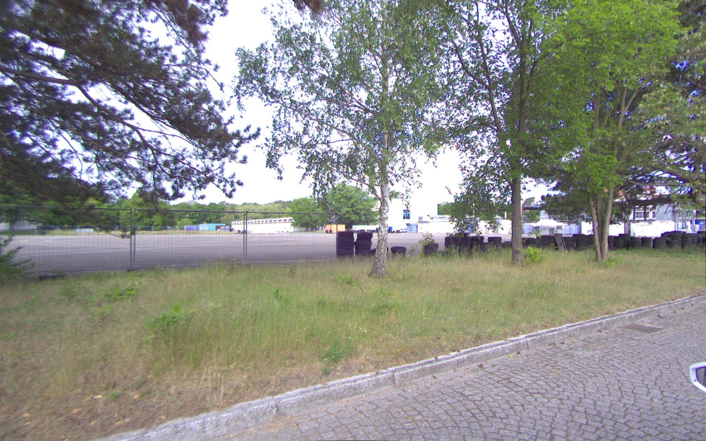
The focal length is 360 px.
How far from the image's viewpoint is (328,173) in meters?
8.82

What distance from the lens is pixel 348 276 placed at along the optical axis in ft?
28.1

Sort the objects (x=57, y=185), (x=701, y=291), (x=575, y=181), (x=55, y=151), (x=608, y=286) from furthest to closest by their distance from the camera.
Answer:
(x=575, y=181)
(x=55, y=151)
(x=57, y=185)
(x=701, y=291)
(x=608, y=286)

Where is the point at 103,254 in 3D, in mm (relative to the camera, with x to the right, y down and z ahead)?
(-12379, 1486, 17759)

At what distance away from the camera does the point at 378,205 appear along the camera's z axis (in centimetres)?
931

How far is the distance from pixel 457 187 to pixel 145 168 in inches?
438

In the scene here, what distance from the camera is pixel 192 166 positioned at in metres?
9.88

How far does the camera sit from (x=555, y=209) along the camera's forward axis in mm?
17232

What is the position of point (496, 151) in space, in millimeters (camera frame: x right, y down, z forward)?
(4219, -2044, 10802)

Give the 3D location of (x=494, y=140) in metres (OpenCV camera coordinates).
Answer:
(4.06, -2.31, 10.57)

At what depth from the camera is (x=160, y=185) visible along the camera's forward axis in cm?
1048

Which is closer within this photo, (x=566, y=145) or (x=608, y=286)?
(x=608, y=286)

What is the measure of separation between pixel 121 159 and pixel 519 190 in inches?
462

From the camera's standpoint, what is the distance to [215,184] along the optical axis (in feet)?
34.0

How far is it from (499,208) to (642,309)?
20.2 ft

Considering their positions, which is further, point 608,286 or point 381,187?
point 381,187

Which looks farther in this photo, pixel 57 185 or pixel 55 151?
pixel 55 151

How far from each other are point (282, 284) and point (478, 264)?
19.1 feet

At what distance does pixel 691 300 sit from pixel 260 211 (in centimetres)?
1241

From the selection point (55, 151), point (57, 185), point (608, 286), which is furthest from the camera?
point (55, 151)

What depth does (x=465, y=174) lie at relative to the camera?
1308 cm

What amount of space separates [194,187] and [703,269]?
14.9m

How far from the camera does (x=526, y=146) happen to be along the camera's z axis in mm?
10787
